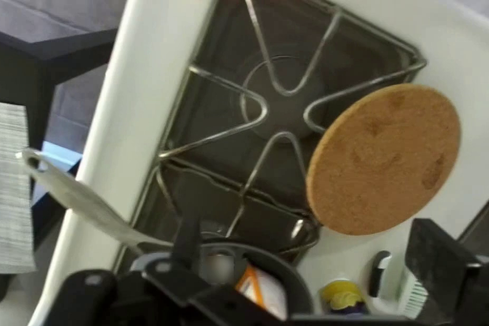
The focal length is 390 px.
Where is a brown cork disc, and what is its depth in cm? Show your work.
Position in the image: (386, 153)
Edges: (320, 221), (445, 97)
Span in the image = √((445 - 320)² + (221 - 97)²) = 176 px
Actual span ≈ 17.7 cm
Distance from the camera = focal length × actual span / span in the image = 390 × 17.7 / 176 = 39.2 cm
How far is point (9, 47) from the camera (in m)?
0.578
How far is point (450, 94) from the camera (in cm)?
41.2
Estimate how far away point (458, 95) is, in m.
0.413
